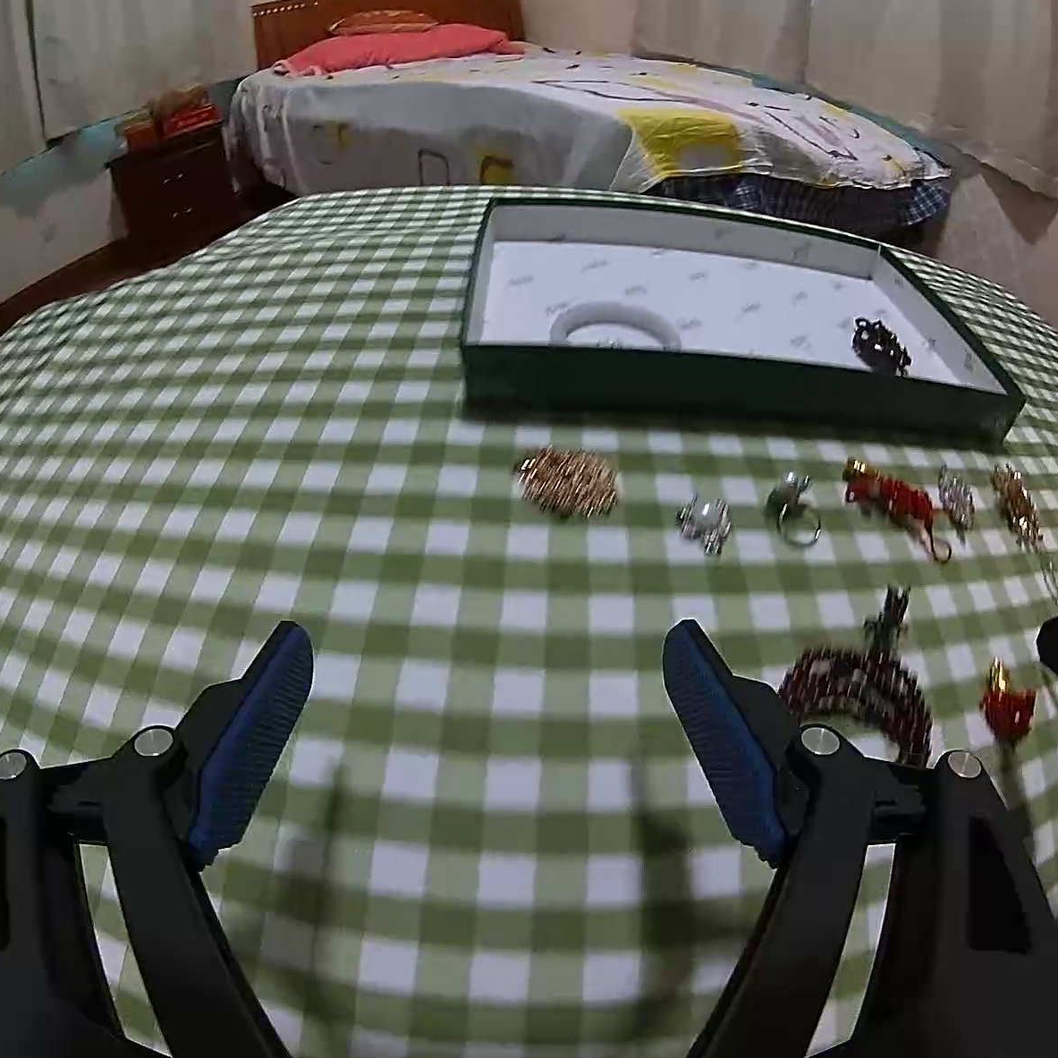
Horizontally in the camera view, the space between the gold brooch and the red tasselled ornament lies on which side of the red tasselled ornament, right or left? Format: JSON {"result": "left"}
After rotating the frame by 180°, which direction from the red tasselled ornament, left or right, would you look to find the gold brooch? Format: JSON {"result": "right"}
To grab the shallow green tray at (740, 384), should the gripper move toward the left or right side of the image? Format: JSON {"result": "right"}
